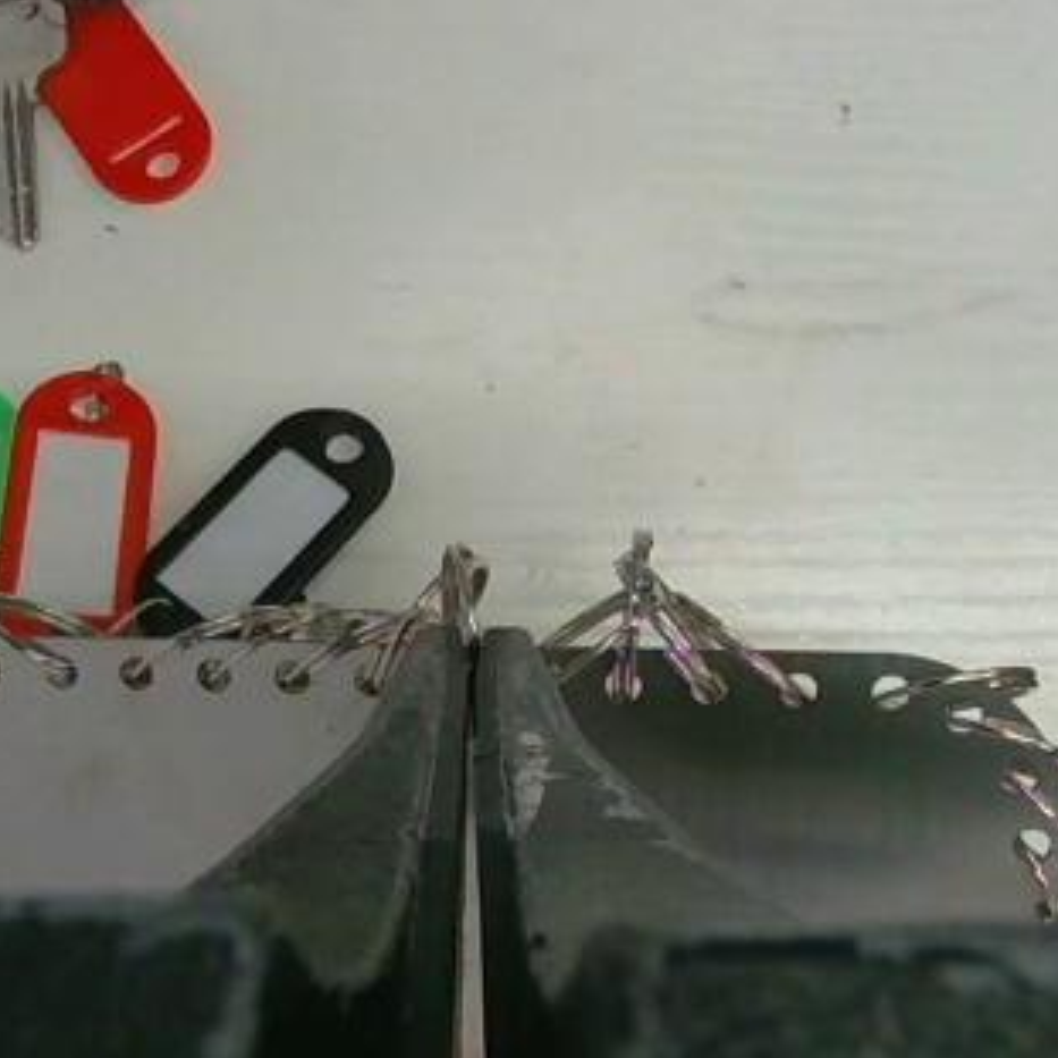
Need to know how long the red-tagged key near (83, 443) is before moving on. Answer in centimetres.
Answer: Approx. 4.0 centimetres
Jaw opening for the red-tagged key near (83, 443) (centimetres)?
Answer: Approx. 2.2 centimetres
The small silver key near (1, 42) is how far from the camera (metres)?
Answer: Approx. 0.241 metres
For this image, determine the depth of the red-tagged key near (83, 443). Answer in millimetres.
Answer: Approx. 211 millimetres
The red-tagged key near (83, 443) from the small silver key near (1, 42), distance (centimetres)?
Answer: Approx. 8.4 centimetres
